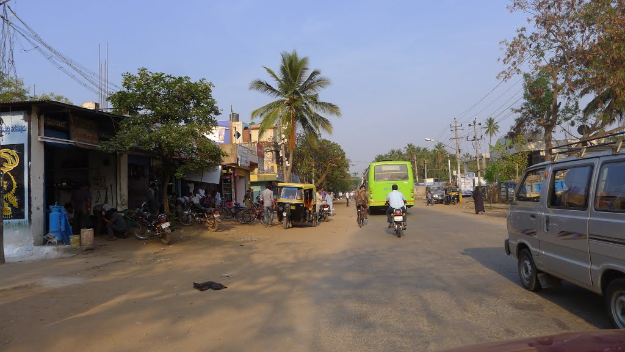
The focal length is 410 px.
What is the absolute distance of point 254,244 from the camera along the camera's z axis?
12.8 m

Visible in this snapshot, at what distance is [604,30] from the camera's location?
15.3 meters

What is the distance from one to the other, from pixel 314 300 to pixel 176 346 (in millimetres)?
2278

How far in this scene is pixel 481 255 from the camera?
9.52m

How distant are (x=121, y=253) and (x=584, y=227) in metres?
10.3

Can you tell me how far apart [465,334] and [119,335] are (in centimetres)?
384

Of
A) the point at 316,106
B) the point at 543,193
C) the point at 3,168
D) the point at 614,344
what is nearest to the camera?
the point at 614,344

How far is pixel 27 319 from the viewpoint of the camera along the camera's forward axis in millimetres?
5207

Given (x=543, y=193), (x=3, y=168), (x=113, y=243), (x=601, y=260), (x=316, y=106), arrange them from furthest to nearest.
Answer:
(x=316, y=106) > (x=113, y=243) > (x=3, y=168) > (x=543, y=193) > (x=601, y=260)

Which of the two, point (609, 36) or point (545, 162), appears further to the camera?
point (609, 36)

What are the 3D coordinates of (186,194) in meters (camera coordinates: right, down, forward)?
(-6.58, 0.97, 21.41)

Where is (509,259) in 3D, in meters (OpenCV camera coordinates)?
(4.23, 1.78, 8.78)

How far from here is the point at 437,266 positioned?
27.4ft

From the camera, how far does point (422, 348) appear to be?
409 centimetres

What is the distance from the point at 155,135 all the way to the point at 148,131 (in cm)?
71

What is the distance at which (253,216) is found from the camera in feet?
64.6

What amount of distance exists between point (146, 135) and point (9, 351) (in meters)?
8.49

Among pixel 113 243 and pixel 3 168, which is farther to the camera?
pixel 113 243

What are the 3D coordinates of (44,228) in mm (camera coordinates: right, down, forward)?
(-7154, 1408, 10938)

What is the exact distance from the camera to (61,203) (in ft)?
48.4

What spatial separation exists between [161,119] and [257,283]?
759 centimetres

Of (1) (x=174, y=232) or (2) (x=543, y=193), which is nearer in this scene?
(2) (x=543, y=193)

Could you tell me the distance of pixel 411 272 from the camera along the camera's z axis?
307 inches
